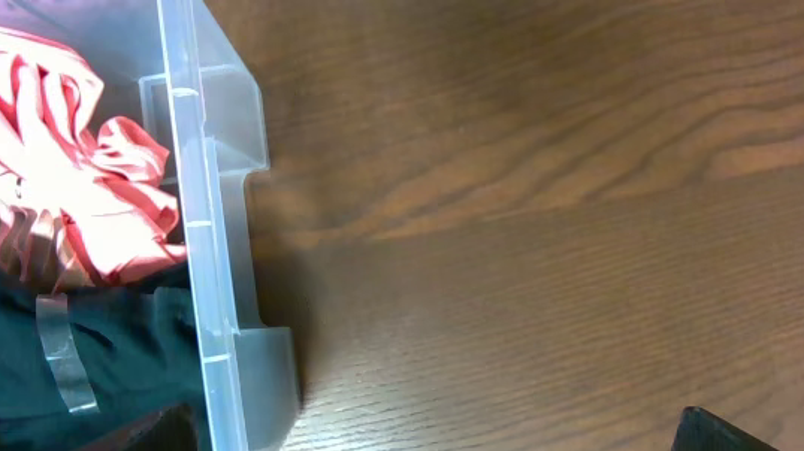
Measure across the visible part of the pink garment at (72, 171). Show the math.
Real size ≈ 12.6 cm
Opposite edges: (72, 51), (72, 285)
Size in pixels = 285 − 51 = 234 px
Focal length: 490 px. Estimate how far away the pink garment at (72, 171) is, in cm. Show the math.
Depth = focal length × real size ÷ size in pixels = 490 × 12.6 ÷ 234 = 26.4 cm
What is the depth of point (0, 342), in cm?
22.9
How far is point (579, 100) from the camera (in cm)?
31.3
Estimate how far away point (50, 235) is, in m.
0.256
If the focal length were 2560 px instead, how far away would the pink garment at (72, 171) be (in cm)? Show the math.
Depth = focal length × real size ÷ size in pixels = 2560 × 12.6 ÷ 234 = 137.8 cm
